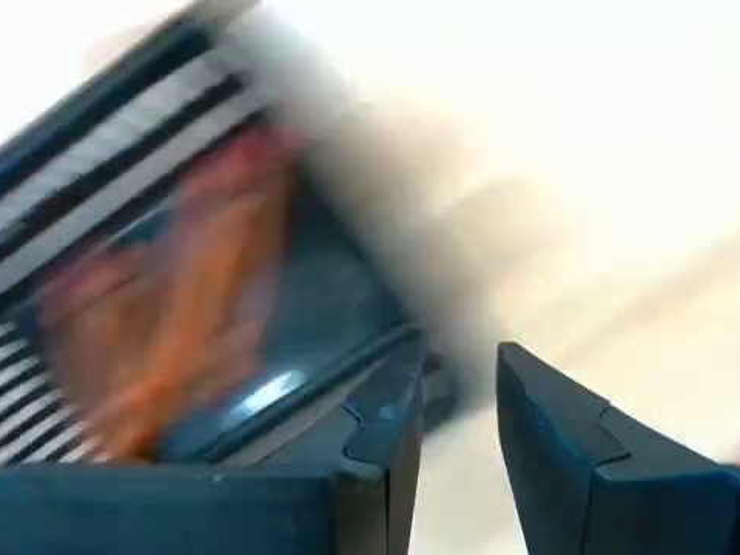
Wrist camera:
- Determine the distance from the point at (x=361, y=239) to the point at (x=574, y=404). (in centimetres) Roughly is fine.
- about 11 centimetres
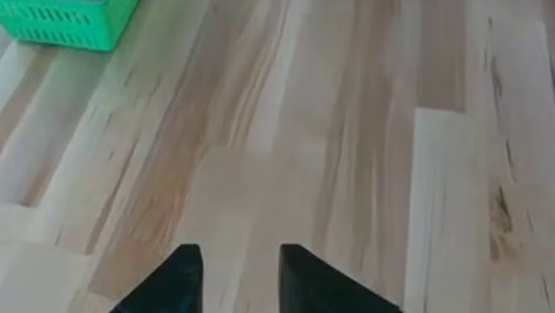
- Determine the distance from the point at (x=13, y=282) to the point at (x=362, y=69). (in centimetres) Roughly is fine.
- about 27 centimetres
